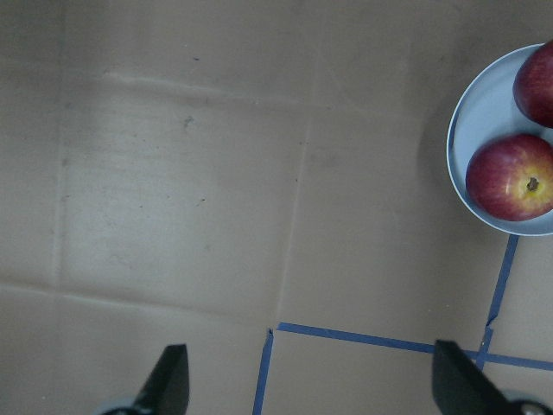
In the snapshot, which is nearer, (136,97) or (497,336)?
(136,97)

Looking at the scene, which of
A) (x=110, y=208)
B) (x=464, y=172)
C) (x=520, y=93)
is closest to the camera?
(x=520, y=93)

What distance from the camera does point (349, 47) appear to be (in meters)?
0.392

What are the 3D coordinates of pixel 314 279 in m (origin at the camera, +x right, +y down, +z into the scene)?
(0.041, 0.077, 0.437)

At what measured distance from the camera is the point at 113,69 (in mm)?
402

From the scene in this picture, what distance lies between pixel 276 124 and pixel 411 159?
14.3 cm

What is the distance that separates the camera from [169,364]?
0.425 feet

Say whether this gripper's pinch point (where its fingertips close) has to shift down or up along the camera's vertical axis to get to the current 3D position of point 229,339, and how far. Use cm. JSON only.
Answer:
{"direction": "down", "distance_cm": 9.0}

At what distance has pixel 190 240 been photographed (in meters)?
0.433

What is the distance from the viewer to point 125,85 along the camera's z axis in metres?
0.404

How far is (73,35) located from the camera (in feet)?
1.301

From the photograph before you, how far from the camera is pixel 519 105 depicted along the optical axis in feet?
1.215

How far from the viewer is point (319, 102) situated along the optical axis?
15.83 inches

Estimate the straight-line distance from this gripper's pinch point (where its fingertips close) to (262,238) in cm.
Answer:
27.2

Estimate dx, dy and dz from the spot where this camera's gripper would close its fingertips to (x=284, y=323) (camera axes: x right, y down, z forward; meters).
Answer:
(-0.004, 0.070, 0.287)

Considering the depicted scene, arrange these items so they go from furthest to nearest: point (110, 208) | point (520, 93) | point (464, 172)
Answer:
1. point (110, 208)
2. point (464, 172)
3. point (520, 93)

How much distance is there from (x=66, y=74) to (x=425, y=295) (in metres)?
0.441

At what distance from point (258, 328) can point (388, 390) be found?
0.167 metres

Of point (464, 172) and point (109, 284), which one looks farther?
point (109, 284)

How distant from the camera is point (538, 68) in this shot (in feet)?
1.103

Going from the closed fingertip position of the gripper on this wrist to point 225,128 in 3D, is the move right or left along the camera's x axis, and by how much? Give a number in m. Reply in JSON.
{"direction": "left", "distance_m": 0.066}

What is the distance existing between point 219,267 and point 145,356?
14.0cm

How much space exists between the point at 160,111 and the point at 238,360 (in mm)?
287

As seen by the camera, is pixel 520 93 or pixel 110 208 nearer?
pixel 520 93

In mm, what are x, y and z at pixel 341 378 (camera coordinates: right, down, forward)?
(73, 194, 459)

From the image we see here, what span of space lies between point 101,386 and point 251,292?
0.710 feet

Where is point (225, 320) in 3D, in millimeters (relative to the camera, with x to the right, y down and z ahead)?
(-59, 125, 449)
